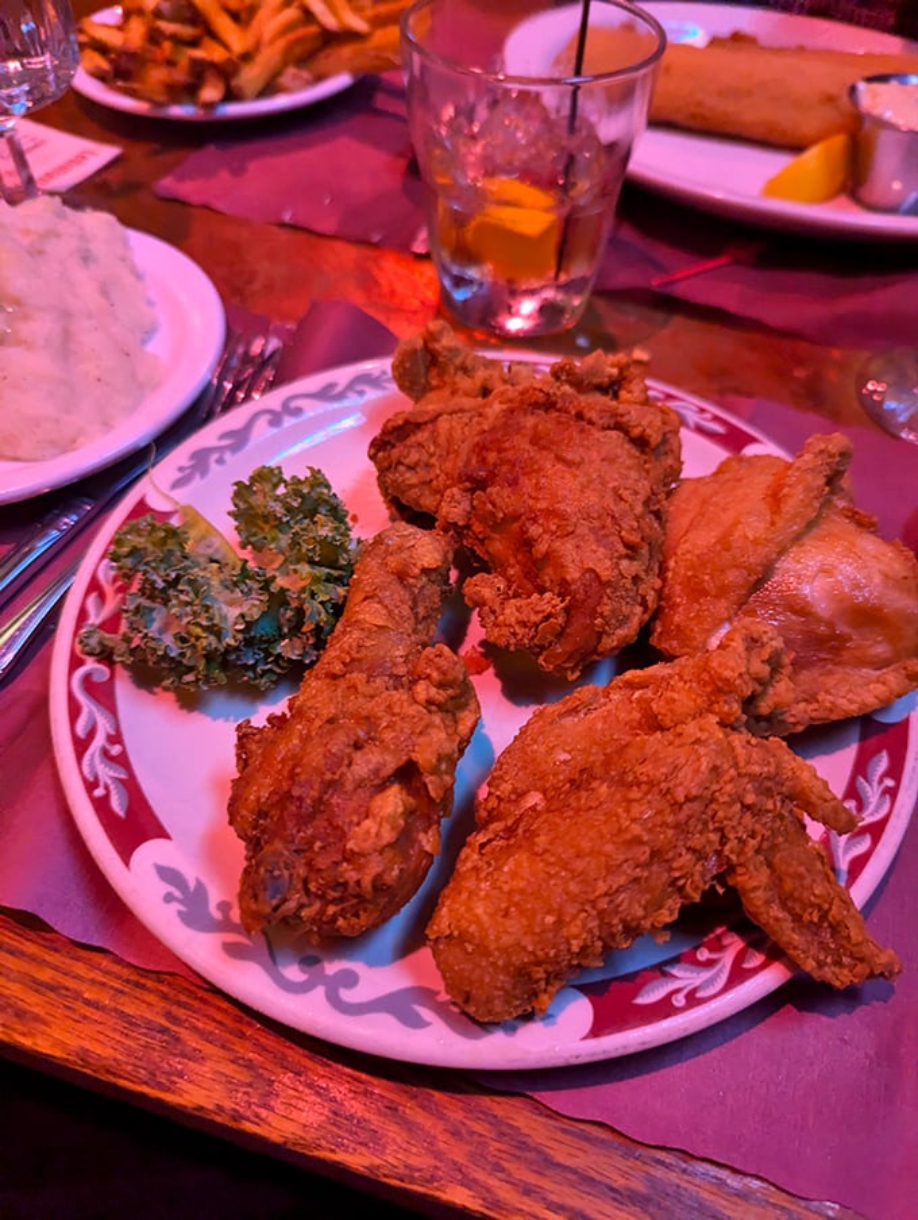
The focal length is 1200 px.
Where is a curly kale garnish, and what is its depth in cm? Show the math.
Location: (232, 588)
Endpoints: (89, 655), (348, 526)
Span in pixels = √((348 − 89)² + (655 − 526)²) = 289 px
Actual span ≈ 8.0 cm
Distance = focal length × actual span / span in pixels = 1200 × 8.0 / 289 = 33.2 cm
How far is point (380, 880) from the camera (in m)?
0.27
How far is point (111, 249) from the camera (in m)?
0.44
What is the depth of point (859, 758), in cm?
31.8
